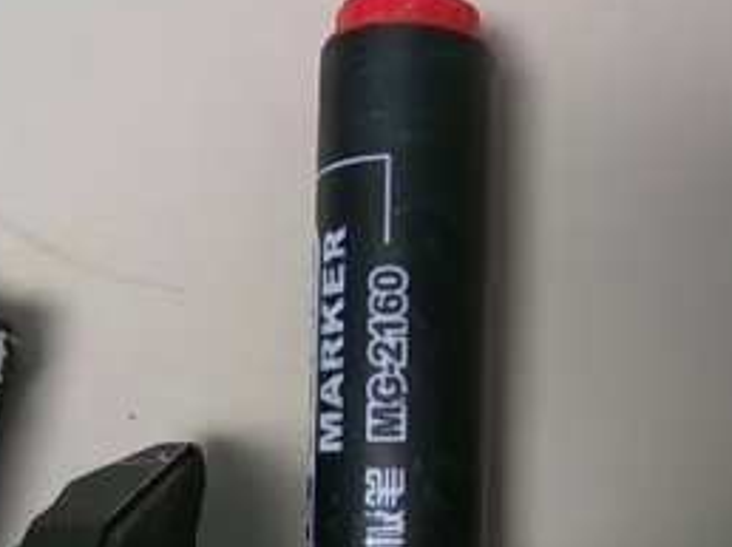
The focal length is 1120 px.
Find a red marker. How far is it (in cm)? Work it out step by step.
Location: (392, 452)
Edges: (314, 453), (484, 457)
Apparent size = √((484 - 314)² + (457 - 453)²) = 170 px
Real size ≈ 1.8 cm
Depth = focal length · real size / apparent size = 1120 · 1.8 / 170 = 11.9 cm
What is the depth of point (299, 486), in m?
0.126
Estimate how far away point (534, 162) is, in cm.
12.7
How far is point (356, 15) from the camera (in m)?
0.120
